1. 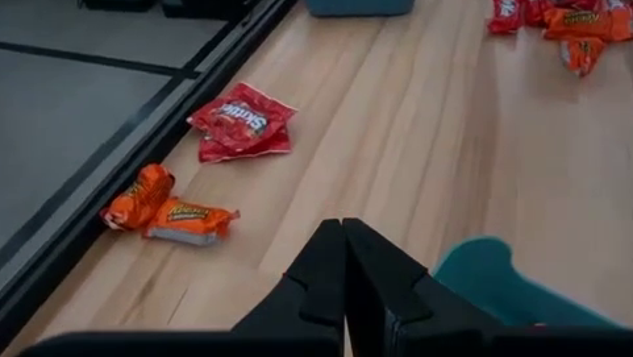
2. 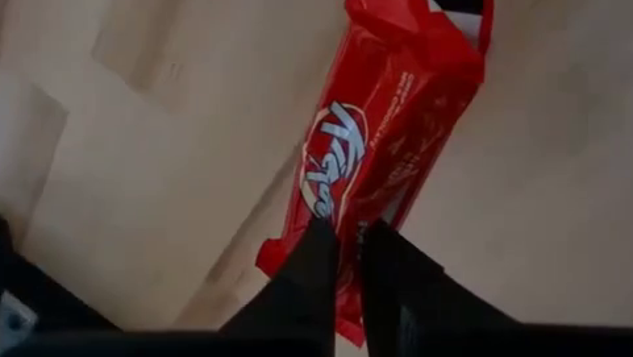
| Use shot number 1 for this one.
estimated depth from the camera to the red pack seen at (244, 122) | 37.9cm |
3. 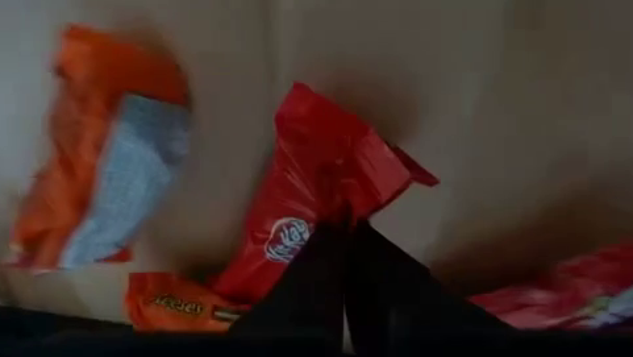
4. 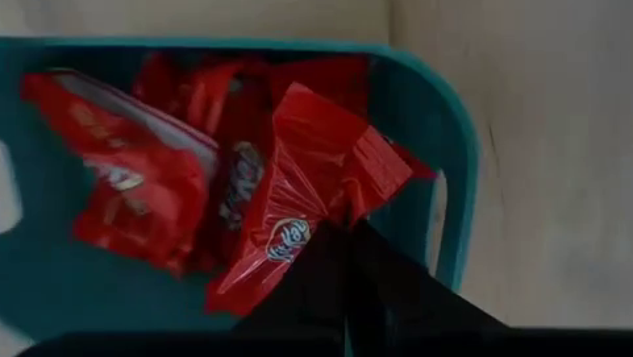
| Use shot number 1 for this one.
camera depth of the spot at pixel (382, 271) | 7.7cm |
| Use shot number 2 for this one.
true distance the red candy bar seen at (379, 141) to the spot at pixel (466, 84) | 1.9cm |
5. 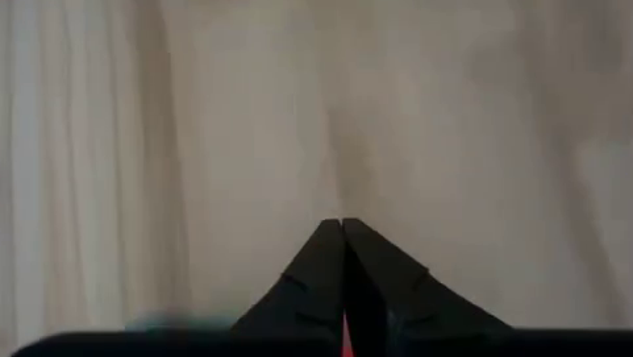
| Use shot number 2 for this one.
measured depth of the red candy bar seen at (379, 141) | 8.3cm |
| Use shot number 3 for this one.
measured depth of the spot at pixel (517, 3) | 8.1cm |
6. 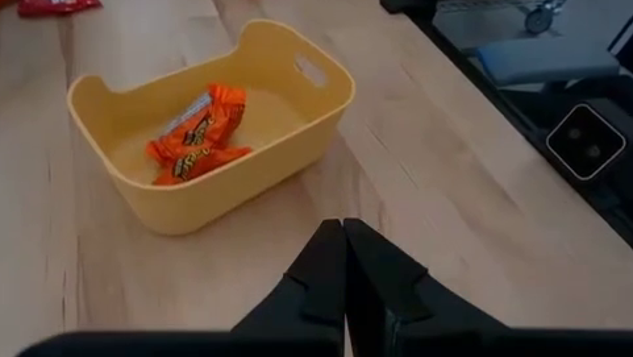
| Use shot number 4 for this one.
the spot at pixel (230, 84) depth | 13.3cm |
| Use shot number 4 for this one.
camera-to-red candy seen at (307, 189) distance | 10.1cm |
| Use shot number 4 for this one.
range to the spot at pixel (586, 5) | 13.6cm |
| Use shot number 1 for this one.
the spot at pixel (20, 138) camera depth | 181.7cm |
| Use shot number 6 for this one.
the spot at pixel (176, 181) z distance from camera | 24.0cm |
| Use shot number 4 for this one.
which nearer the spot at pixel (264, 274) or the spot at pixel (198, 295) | The spot at pixel (264, 274) |
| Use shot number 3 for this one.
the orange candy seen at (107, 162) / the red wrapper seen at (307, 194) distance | 4.8cm |
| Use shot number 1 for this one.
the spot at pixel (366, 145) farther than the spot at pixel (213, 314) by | 10.2cm |
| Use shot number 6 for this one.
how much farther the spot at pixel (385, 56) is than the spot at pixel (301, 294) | 33.1cm |
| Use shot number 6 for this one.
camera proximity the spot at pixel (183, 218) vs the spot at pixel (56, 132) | The spot at pixel (183, 218) |
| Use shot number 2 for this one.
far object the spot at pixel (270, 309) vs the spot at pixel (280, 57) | The spot at pixel (280, 57) |
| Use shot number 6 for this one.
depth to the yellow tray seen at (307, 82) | 29.6cm |
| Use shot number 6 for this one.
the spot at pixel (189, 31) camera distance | 37.4cm |
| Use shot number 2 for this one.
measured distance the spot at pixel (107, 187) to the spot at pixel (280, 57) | 10.2cm |
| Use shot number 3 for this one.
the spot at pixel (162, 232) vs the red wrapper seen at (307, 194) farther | The spot at pixel (162, 232) |
